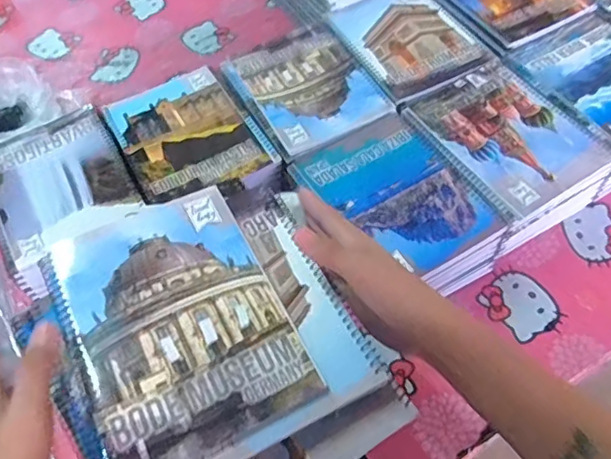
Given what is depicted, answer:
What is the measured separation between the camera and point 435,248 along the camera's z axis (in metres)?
0.582

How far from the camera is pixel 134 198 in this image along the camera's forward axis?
0.638 meters

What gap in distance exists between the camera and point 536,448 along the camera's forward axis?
0.395m

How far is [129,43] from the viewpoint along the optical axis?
957mm

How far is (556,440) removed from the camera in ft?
1.270

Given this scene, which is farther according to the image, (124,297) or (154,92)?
(154,92)

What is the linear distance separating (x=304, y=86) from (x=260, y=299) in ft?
1.279

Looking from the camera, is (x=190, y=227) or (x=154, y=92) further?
(x=154, y=92)

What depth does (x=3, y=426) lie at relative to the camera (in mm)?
328

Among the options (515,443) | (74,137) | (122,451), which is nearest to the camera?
(122,451)

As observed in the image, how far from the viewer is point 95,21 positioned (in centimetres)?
99.1

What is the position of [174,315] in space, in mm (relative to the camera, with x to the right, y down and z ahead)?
(-96, 63, 412)

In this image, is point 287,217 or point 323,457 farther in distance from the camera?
point 287,217

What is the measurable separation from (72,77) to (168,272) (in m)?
0.606

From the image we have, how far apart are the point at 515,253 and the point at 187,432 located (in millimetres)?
460

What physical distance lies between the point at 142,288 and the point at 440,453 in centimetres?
34.3

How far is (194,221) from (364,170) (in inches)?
9.98

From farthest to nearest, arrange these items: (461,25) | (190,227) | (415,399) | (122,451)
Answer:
(461,25) > (415,399) > (190,227) > (122,451)

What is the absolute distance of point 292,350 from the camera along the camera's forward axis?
395 mm

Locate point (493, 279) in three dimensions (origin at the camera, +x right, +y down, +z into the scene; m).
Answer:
(0.221, 0.059, 0.660)

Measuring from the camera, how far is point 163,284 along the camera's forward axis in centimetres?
42.6

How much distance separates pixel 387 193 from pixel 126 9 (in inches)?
25.93

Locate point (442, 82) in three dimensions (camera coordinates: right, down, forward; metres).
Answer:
(0.174, -0.186, 0.713)
